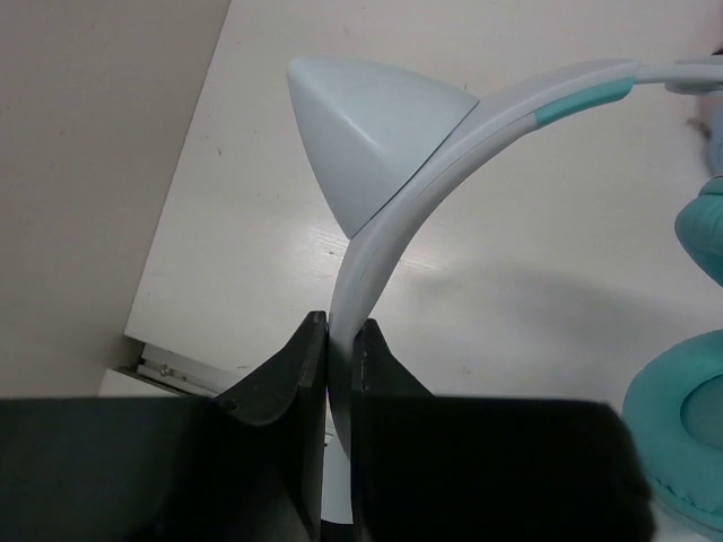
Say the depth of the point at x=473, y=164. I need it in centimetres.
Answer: 10.5 cm
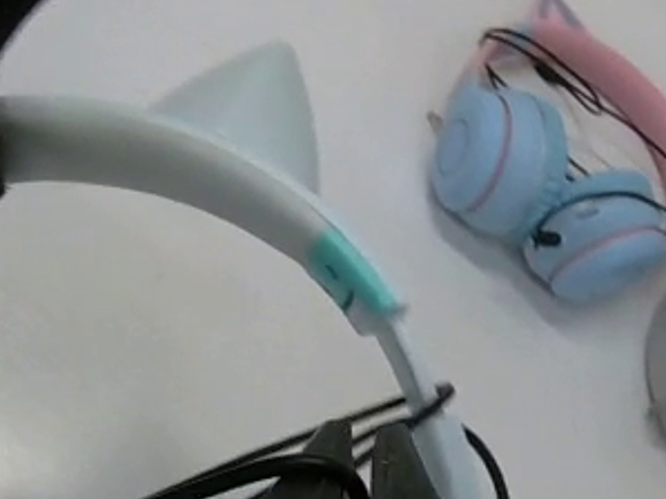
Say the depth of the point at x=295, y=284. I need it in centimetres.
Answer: 46.8 cm
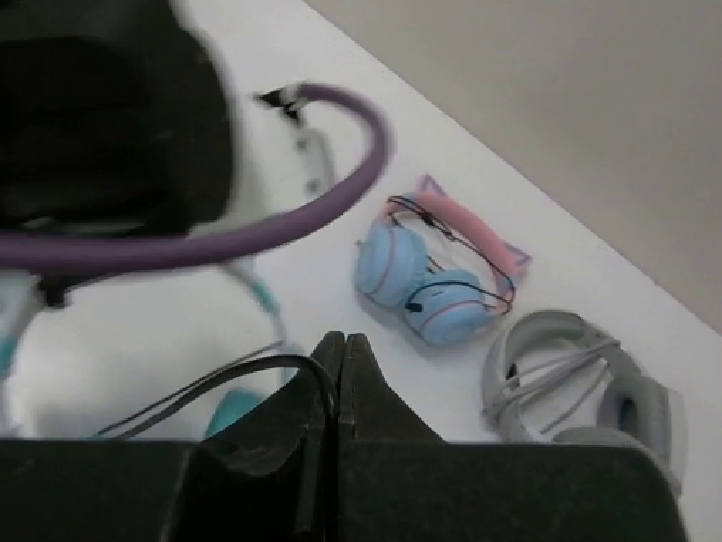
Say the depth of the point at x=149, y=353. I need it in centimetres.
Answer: 48.4 cm
